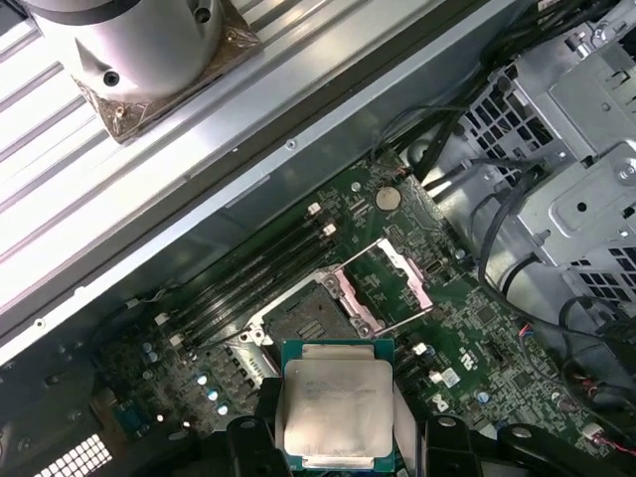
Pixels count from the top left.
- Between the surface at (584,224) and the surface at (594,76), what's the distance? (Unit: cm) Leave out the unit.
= 9.4
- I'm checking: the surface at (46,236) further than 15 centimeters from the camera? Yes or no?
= Yes.
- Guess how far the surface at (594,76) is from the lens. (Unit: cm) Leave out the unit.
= 24.5
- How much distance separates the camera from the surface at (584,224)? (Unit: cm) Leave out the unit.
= 23.9
